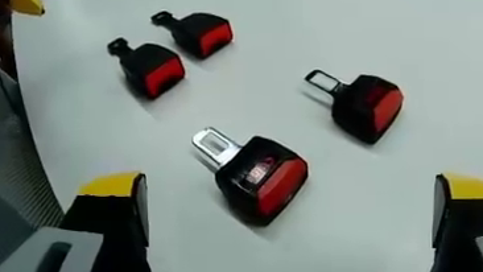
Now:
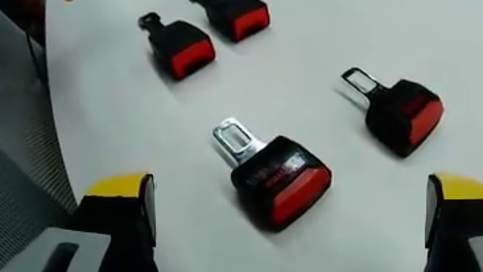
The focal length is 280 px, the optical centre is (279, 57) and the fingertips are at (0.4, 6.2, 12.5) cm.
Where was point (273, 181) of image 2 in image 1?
[255, 176]
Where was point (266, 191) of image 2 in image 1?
[249, 186]
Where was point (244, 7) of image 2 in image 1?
[208, 25]
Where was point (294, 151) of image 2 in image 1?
[271, 147]
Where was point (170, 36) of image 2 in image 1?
[140, 58]
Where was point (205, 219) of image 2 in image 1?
[194, 222]
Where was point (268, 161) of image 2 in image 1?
[248, 159]
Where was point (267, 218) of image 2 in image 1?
[253, 212]
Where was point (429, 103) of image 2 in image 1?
[389, 93]
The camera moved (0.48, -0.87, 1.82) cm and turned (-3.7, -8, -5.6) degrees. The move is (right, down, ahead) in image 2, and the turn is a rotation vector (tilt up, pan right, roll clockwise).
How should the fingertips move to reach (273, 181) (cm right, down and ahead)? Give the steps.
In image 1: (255, 176)
Lens distortion: small
Without the rotation = (255, 176) rotated by (3.7, 8, 5.6) degrees = (284, 154)
Disparity in y = 154 − 181 = -27 px
Pixels from centre = 154 − 57 = 97 px
Depth = (focal length × move down − pixels from centre × move ahead) / disparity = (280 × (-0.87) − 97 × 1.82) / (-27) = (-243.6 − 176.54) / (-27) = -420.14 / (-27) = 15.6 cm
Right of the camera ≈ -0.3 cm
Down from the camera ≈ 7.4 cm
Offset = (right, down, depth) − fingertips = (-0.3, 7.4, 15.6) − (0.4, 6.2, 12.5) = (-0.7, 1.2, 3.1) cm
Between the fingers? no
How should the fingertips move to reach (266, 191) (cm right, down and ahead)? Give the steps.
In image 1: (249, 186)
Lens distortion: significant, but it mostly cancels in the depth
Without the rotation = (249, 186) rotated by (3.7, 8, 5.6) degrees = (277, 162)
Disparity in y = 162 − 191 = -29 px
Pixels from centre = 162 − 57 = 105 px
Depth = (focal length × move down − pixels from centre × move ahead) / disparity = (280 × (-0.87) − 105 × 1.82) / (-29) = (-243.6 − 191.1) / (-29) = -434.7 / (-29) = 15.0 cm
Right of the camera ≈ -0.8 cm
Down from the camera ≈ 7.8 cm
Offset = (right, down, depth) − fingertips = (-0.8, 7.8, 15.0) − (0.4, 6.2, 12.5) = (-1.2, 1.6, 2.5) cm
Between the fingers? no
